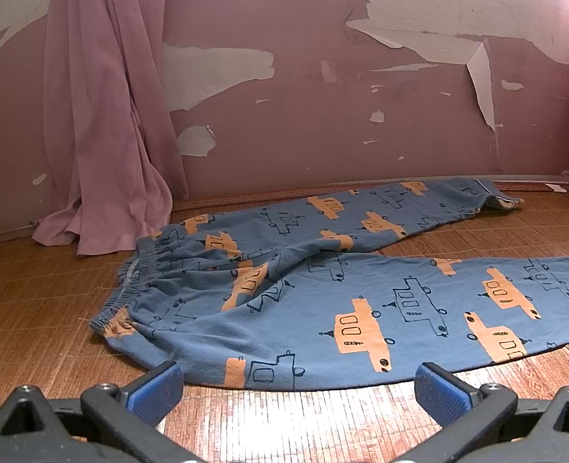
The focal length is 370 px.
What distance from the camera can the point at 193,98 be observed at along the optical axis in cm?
65.1

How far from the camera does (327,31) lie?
62.6 centimetres

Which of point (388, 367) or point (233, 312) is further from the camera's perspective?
point (233, 312)

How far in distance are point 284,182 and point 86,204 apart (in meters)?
0.39

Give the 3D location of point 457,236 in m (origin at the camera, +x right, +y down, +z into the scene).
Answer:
(0.249, 0.003, 0.481)

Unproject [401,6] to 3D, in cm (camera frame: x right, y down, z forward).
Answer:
(22.9, -46.7, 60.7)

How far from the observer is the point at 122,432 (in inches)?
2.54

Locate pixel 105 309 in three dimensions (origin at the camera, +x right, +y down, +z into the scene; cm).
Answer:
(-22.7, 9.3, 40.9)

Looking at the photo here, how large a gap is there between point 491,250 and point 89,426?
0.50 metres

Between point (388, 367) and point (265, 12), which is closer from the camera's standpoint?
point (388, 367)

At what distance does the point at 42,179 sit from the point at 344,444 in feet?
2.46

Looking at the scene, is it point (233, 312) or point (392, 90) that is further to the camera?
point (392, 90)

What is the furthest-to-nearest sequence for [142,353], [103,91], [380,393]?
[103,91]
[142,353]
[380,393]

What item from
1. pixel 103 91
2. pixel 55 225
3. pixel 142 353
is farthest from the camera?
pixel 55 225

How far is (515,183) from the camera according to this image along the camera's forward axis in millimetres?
701

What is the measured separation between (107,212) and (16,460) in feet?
1.96

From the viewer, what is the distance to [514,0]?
58.2 centimetres

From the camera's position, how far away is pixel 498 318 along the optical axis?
0.32 m

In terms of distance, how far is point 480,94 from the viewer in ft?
2.22

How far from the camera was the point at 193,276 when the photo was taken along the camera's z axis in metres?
0.44

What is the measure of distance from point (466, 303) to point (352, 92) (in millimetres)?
483

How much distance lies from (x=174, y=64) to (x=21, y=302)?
501 millimetres

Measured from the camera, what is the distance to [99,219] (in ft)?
1.90
